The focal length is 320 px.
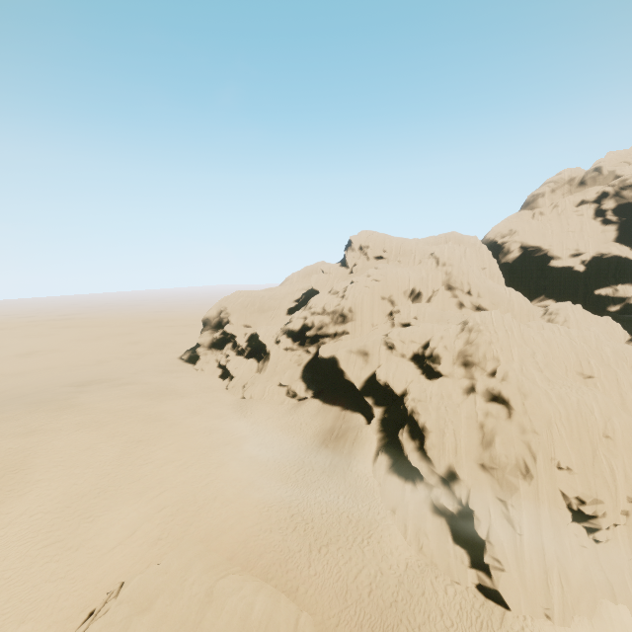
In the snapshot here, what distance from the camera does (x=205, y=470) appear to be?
26141 millimetres

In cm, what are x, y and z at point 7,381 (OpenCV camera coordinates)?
(-6293, 1339, 6444)

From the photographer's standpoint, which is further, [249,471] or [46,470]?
[249,471]

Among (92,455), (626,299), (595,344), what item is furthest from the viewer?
(626,299)

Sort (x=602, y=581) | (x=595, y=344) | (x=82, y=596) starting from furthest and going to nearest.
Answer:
(x=595, y=344)
(x=602, y=581)
(x=82, y=596)

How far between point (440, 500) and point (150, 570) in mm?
18073

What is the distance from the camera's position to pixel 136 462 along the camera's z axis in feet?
82.0

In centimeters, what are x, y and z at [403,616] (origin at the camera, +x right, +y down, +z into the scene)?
(460, 1582, 1662)

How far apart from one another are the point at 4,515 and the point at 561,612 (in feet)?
101

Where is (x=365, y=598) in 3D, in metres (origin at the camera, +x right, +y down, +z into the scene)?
(2.78, 15.77, 17.61)

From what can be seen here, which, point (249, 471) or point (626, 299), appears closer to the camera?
point (249, 471)

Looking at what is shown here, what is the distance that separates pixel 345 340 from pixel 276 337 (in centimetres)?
1402

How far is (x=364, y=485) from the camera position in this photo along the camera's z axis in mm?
25375

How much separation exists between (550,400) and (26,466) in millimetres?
37521

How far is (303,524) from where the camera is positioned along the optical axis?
877 inches

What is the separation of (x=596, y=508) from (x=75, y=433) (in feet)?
128

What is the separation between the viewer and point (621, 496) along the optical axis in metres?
18.9

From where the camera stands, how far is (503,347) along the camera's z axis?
28.4 metres

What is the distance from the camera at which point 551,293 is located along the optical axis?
59812mm

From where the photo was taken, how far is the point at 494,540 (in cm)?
1814

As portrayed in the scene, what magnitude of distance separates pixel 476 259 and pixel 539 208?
22.3m

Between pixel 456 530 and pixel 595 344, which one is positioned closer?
pixel 456 530

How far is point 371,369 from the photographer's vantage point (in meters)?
37.3
